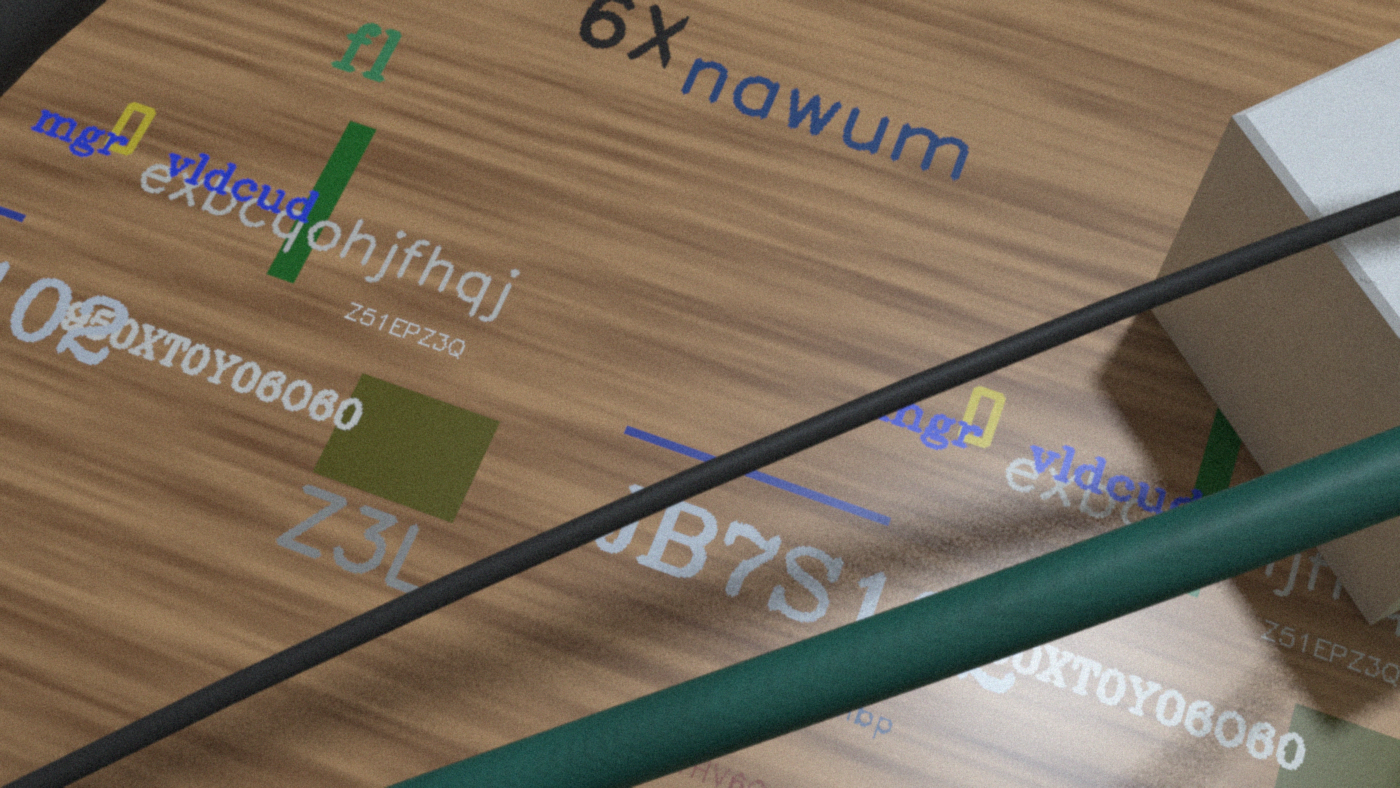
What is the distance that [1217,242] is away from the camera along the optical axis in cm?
47.1

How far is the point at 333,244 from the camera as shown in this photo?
1.752 feet

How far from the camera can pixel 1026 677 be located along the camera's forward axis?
479mm

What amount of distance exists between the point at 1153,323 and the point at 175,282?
280mm

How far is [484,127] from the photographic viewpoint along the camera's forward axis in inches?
21.69

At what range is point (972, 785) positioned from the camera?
0.467 meters

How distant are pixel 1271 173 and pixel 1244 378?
0.243ft

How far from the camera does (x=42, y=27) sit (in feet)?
0.898

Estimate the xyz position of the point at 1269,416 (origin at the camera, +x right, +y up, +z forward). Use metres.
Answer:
(0.150, -0.006, 0.485)

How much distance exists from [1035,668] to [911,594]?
37 millimetres

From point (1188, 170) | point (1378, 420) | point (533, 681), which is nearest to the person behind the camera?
point (1378, 420)

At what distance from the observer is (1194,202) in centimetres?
47.3

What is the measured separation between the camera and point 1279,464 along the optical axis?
491 millimetres

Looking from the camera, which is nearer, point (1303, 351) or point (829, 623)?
point (1303, 351)

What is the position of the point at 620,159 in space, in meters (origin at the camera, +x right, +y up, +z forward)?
(-0.024, 0.070, 0.546)

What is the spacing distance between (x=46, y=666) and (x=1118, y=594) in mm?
341

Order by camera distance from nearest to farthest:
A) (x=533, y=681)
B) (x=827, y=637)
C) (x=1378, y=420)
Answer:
(x=827, y=637) < (x=1378, y=420) < (x=533, y=681)

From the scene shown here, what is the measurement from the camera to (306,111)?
21.79 inches

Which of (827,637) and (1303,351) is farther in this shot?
(1303,351)

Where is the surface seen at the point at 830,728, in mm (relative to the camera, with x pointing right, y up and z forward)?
(34, -86, 473)

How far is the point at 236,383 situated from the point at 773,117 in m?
0.176

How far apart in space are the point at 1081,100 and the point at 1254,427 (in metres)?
0.119

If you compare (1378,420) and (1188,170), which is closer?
(1378,420)
